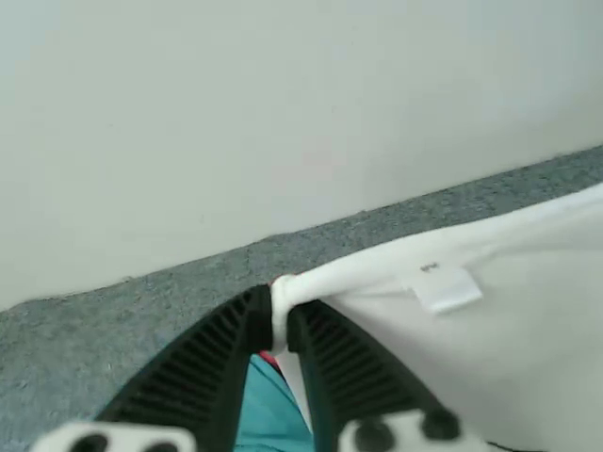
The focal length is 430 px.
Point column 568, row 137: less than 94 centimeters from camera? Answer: yes
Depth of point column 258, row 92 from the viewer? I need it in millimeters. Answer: approx. 304 millimeters
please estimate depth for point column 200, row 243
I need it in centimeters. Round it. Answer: approx. 42 centimeters
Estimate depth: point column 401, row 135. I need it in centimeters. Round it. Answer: approx. 35 centimeters
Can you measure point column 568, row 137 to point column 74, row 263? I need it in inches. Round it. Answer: approx. 19 inches
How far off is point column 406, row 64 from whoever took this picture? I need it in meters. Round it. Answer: approx. 0.30 meters
